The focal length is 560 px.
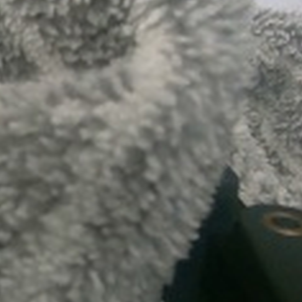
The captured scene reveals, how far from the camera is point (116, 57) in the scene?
0.07m

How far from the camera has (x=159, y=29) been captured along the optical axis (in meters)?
0.07

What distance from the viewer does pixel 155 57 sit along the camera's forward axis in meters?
0.07

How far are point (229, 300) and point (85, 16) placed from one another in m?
0.04

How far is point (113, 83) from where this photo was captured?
0.236ft

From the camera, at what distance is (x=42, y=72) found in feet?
0.24

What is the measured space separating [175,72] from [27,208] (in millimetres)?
26

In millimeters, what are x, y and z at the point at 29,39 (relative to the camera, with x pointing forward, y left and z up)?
(74, 16, 15)

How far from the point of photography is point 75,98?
0.07 metres

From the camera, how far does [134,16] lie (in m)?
0.07

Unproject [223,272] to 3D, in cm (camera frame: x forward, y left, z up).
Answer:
(8.5, -1.0, -1.7)

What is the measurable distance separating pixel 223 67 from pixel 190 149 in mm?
12

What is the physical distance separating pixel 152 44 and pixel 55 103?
0.047ft

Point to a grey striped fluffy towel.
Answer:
(80, 80)

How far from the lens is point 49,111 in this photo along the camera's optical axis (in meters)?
0.07
